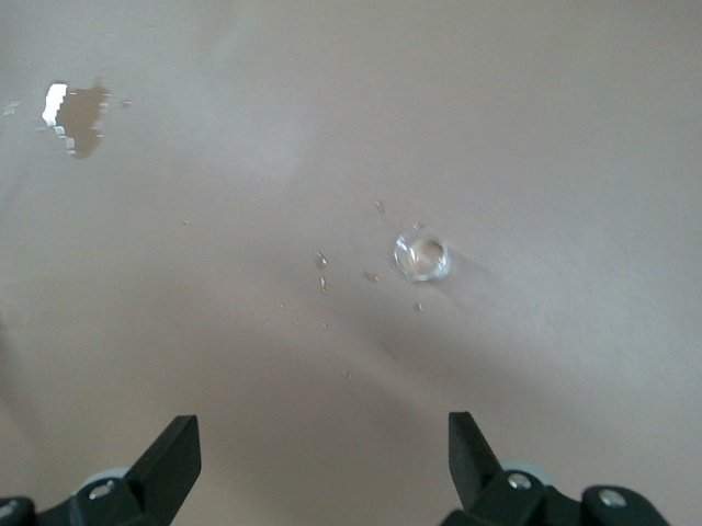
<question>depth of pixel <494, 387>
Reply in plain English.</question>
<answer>The photo places pixel <494, 387> at a depth of 427mm.</answer>
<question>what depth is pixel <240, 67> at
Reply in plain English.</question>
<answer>The z-distance from the camera to pixel <240, 67> is 585mm.</answer>
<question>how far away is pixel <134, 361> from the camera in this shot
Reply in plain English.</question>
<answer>Pixel <134, 361> lies at roughly 595mm from the camera.</answer>
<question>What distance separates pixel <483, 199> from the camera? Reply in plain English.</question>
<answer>The distance between the lens and pixel <483, 199> is 452mm.</answer>
